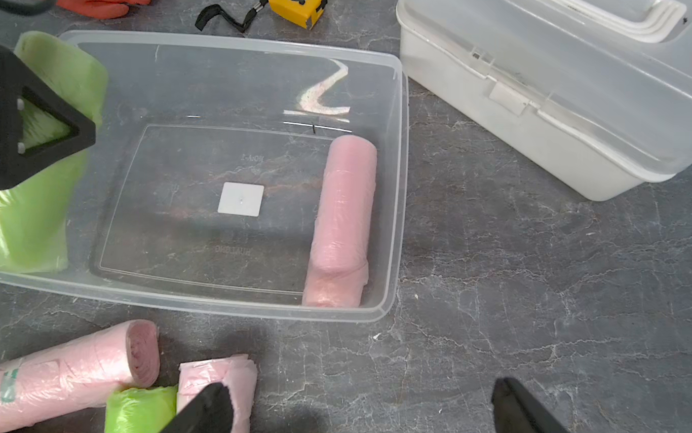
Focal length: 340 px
Q: Estimate the camera's range to the pink roll at [342, 215]. Use a full sentence.
A: From the lens, the pink roll at [342, 215] is about 0.285 meters away.
Q: Give me the range from the camera to the point at [281, 417]. Use a full sentence.
A: Relative to the camera, the point at [281, 417] sits at a depth of 0.280 meters.
Q: The point at [451, 135] — depth? Use a full sentence.
A: The image puts the point at [451, 135] at a depth of 0.357 meters.
Q: What's the distance to the point at [350, 101] from the camera position? Use a full sentence.
A: From where the picture was taken, the point at [350, 101] is about 0.332 meters away.
